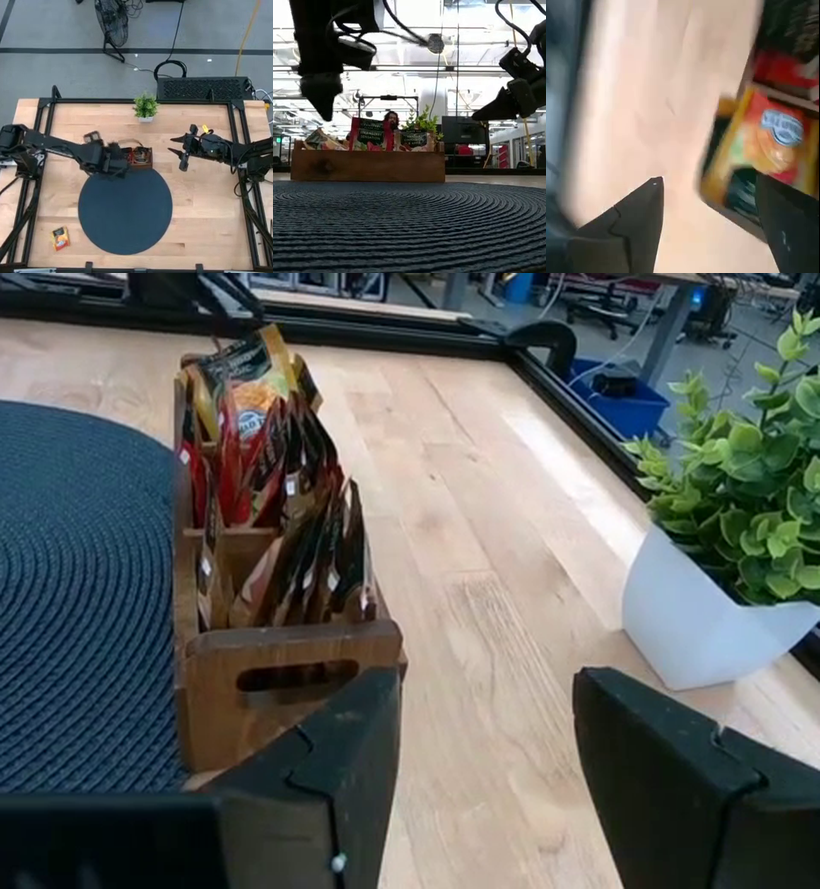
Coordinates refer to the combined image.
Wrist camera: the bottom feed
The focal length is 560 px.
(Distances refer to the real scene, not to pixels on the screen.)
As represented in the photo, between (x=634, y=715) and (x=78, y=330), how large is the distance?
23.01 inches

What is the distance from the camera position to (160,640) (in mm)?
249

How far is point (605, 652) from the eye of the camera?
0.950 feet

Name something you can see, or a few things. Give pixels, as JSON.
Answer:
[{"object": "wooden tray", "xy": [286, 685]}]

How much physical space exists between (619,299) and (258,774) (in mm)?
4392

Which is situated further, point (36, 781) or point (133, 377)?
point (133, 377)

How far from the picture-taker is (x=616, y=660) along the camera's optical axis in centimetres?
28.6

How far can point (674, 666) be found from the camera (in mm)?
264

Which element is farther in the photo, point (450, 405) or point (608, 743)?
point (450, 405)

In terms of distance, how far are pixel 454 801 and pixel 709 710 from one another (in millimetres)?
146

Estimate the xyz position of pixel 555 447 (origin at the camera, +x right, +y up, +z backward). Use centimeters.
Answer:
(12.9, 11.7, -47.8)

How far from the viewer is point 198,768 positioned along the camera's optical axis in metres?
0.202

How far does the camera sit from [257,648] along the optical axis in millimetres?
170

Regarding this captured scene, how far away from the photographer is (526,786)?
222mm

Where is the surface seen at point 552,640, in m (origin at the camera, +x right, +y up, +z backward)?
(0.077, -0.032, -0.291)

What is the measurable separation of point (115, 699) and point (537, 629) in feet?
0.661

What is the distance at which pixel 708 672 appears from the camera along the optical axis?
0.261m

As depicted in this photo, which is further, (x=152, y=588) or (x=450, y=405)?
(x=450, y=405)
